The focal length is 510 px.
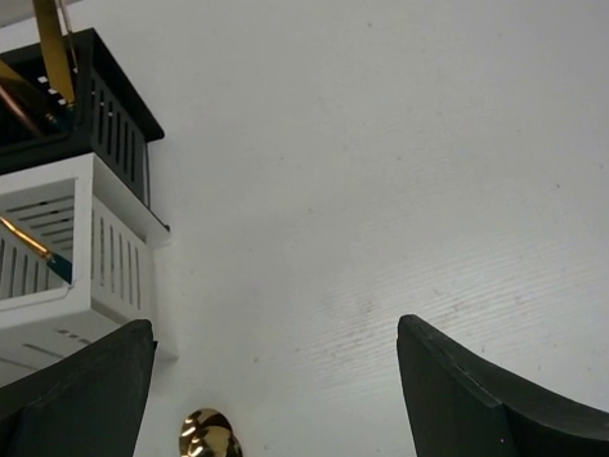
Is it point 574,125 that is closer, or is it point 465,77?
point 574,125

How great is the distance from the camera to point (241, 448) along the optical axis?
349 millimetres

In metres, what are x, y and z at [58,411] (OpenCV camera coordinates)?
(-0.044, 0.032, 0.087)

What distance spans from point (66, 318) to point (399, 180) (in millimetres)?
272

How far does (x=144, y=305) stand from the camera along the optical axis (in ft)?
1.228

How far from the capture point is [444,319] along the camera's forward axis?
1.211 ft

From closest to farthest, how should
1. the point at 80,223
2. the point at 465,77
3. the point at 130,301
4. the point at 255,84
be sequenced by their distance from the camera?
the point at 80,223, the point at 130,301, the point at 465,77, the point at 255,84

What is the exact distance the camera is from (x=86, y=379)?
9.9 cm

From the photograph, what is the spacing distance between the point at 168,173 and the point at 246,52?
14.8 cm

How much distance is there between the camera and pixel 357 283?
391 mm

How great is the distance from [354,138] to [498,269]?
0.536 feet

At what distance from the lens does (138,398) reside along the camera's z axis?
13.0cm

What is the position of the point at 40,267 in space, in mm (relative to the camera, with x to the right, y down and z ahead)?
(-200, 29, 378)

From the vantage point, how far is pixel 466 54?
0.467 metres

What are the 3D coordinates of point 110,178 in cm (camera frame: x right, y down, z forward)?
(-13.1, -3.4, 34.2)

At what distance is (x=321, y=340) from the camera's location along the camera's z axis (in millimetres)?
376

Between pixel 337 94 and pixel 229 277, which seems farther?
pixel 337 94

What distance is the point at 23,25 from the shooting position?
0.589 metres

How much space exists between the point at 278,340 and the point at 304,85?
24.0cm

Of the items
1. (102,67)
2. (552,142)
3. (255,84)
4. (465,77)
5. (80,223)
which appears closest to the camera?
(80,223)

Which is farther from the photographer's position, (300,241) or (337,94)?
(337,94)

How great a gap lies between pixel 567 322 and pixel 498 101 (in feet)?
0.640

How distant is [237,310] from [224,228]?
74mm
